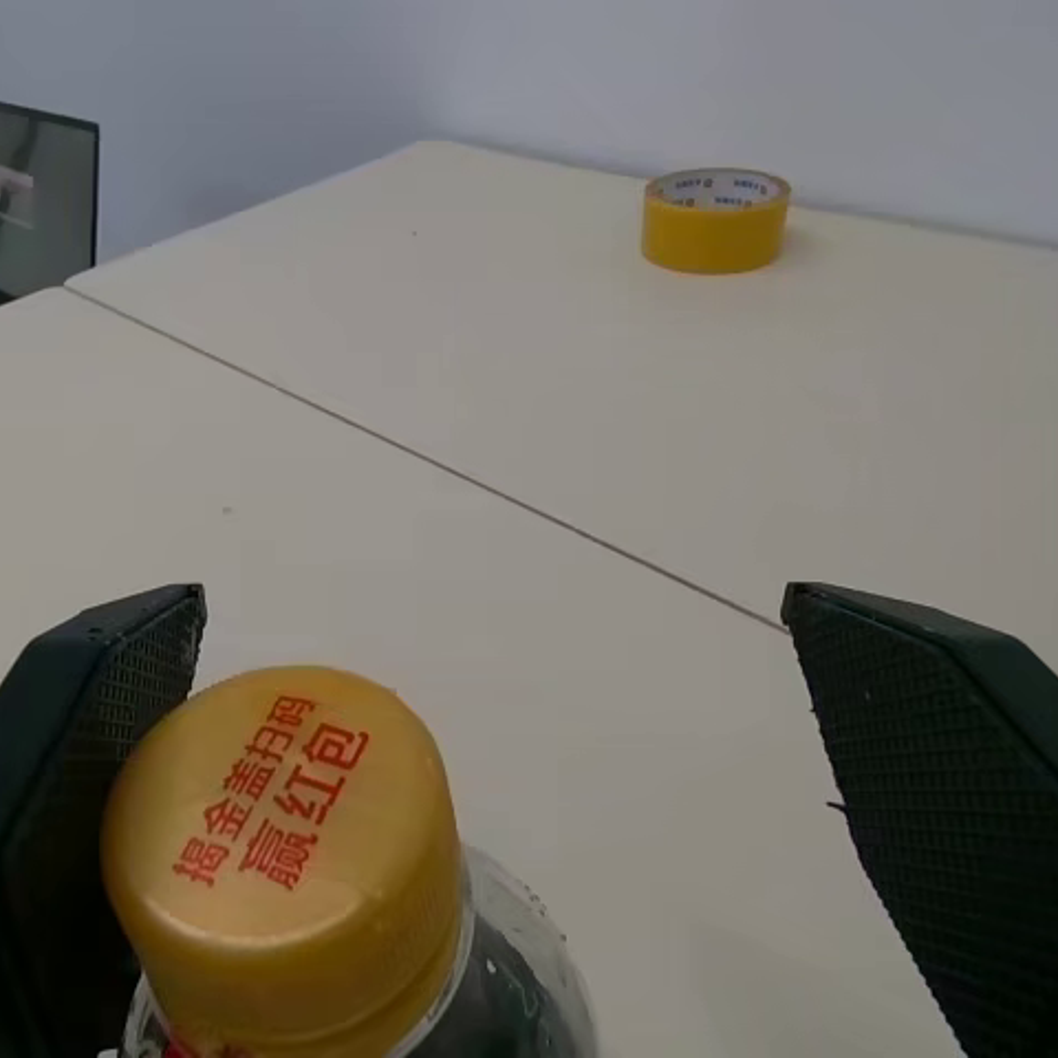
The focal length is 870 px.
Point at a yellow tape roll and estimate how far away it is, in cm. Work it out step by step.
Location: (713, 221)
Endpoints: (644, 220), (783, 220)
Size in pixels = 783 - 644 = 139 px
Actual size ~ 7.5 cm
Distance = focal length * actual size / size in pixels = 870 * 7.5 / 139 = 46.9 cm
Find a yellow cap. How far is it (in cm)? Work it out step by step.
Location: (281, 847)
Endpoints: (102, 862), (459, 862)
Size in pixels = 459 - 102 = 357 px
Actual size ~ 2.9 cm
Distance = focal length * actual size / size in pixels = 870 * 2.9 / 357 = 7.1 cm
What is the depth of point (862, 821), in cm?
8.5
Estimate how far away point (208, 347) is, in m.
0.486
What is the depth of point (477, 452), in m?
0.379
